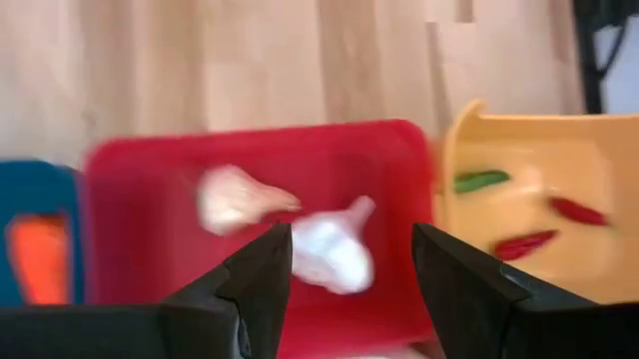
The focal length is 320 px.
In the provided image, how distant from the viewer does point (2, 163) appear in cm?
16.5

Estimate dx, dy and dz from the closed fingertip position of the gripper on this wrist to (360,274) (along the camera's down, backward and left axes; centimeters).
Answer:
(3.5, -7.9, -1.2)

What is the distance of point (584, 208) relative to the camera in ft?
0.866

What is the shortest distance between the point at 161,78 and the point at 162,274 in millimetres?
138

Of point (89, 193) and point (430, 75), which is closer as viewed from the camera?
point (89, 193)

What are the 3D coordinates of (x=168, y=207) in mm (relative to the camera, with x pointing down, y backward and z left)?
(17, -224, 107)

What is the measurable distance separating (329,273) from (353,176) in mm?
82

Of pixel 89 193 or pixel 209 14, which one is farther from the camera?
pixel 209 14

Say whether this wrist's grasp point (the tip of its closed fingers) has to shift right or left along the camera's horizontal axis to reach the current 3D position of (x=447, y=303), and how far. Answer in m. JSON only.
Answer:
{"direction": "right", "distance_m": 0.021}

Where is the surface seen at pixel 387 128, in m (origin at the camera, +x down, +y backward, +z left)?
(-0.031, -0.185, -0.037)

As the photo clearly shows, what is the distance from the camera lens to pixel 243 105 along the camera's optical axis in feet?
0.777

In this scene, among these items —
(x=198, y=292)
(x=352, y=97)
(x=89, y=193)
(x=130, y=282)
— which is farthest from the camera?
(x=352, y=97)

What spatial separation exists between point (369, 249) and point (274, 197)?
3.27 inches

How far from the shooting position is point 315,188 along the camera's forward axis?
0.238m

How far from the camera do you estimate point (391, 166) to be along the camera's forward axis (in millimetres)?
238

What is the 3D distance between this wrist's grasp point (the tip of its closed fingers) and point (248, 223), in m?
0.107

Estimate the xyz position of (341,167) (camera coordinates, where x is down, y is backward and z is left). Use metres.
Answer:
(-0.012, -0.242, -0.014)

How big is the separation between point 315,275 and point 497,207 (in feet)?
0.536

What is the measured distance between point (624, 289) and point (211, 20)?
37.4 centimetres

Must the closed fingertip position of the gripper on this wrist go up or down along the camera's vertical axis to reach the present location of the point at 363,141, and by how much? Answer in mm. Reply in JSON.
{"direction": "up", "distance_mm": 47}

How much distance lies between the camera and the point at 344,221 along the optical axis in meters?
0.206

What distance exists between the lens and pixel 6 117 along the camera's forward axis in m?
0.212

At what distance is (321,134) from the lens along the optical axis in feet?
0.609

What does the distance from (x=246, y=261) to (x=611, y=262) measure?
32.3 centimetres

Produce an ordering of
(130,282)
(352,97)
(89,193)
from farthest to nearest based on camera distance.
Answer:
(352,97)
(130,282)
(89,193)

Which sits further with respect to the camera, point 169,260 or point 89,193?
point 169,260

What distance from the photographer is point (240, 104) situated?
9.31 inches
